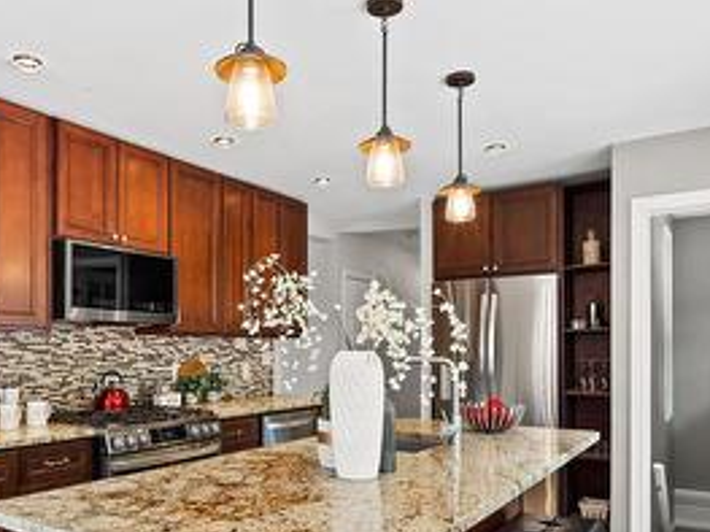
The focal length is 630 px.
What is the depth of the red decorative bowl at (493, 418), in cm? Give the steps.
Opposite edges: (463, 418), (517, 412)
Actual size: about 24.7 cm
Size in the image = sqrt((517 - 463)^2 + (418 - 412)^2) = 54 px
Distance = focal length * actual size / size in the image = 630 * 24.7 / 54 = 288.2 cm
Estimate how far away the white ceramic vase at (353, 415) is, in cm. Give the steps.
Opposite edges: (357, 349), (357, 480)
Actual size: about 38.2 cm
Size in the image = 480 - 349 = 131 px
Distance = focal length * actual size / size in the image = 630 * 38.2 / 131 = 183.7 cm
